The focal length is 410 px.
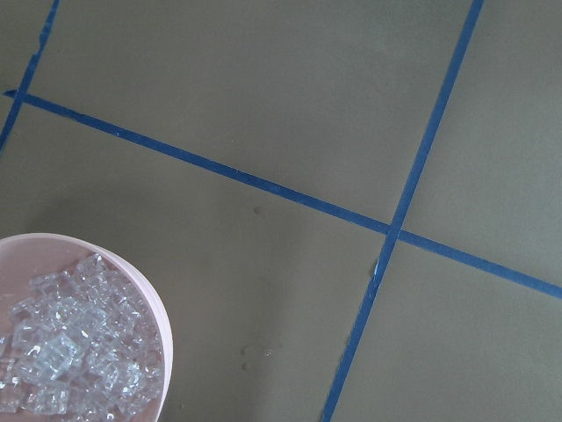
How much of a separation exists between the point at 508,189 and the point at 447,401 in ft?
0.680

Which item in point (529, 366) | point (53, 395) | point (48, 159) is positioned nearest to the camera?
point (53, 395)

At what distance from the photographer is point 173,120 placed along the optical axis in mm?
407

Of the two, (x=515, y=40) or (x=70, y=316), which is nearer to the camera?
(x=70, y=316)

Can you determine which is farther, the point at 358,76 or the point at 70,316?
the point at 358,76

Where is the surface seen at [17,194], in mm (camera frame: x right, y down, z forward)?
(-270, -15, 413)

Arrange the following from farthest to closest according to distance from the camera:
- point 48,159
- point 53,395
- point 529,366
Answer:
1. point 48,159
2. point 529,366
3. point 53,395

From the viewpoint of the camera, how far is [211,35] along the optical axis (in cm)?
40.9

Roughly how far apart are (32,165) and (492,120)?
0.459 m

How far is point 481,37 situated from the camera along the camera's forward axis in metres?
0.393

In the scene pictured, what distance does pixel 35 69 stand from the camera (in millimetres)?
419

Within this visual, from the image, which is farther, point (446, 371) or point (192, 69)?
point (192, 69)

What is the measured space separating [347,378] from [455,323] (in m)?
0.114

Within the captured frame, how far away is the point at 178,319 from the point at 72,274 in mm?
105

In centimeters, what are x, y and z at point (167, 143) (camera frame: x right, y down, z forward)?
(-11.5, -6.6, 40.7)

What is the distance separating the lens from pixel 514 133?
0.386m

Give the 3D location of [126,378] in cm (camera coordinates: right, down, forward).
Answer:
(-13.4, 14.5, 35.0)

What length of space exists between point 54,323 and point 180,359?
11.8 centimetres

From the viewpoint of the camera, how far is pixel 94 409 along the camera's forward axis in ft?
1.157

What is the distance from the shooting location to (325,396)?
385 mm

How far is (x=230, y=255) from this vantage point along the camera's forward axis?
0.397m

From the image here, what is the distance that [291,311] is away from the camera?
0.391 m

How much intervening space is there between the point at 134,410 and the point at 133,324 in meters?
0.071
